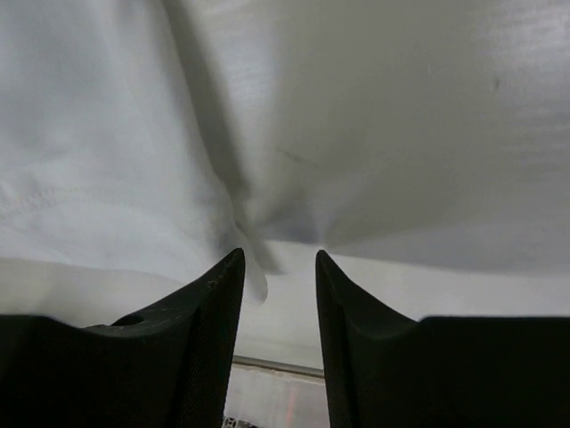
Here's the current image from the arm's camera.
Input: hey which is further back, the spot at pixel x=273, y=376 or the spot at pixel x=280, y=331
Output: The spot at pixel x=273, y=376 is farther.
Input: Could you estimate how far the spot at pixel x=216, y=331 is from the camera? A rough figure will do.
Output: Looks like 10 cm.
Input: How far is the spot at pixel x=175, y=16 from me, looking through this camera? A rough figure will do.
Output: I'd estimate 8 cm.
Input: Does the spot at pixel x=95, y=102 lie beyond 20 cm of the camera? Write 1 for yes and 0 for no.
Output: 0
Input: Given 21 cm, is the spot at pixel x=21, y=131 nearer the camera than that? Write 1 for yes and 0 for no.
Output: 1
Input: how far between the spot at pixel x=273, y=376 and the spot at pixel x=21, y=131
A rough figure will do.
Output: Best guess: 29 cm.
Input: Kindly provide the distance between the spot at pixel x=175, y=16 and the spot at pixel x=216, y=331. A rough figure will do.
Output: ~8 cm
